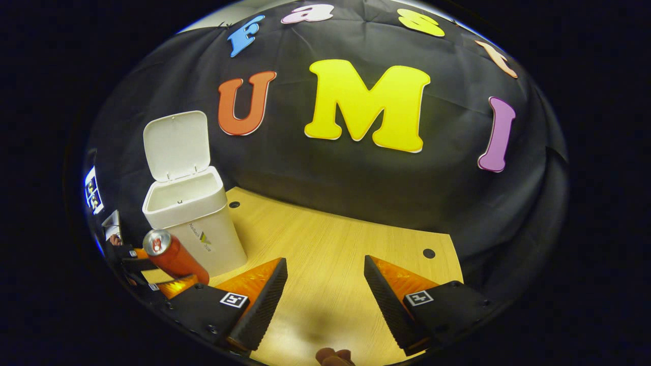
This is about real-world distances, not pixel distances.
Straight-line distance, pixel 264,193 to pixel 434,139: 28 inches.
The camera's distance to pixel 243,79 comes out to 19 inches.
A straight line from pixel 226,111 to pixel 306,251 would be 29 inches long.
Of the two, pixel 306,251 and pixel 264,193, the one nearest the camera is pixel 306,251.
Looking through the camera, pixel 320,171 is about 22 inches away.
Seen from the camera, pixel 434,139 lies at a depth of 15 inches.
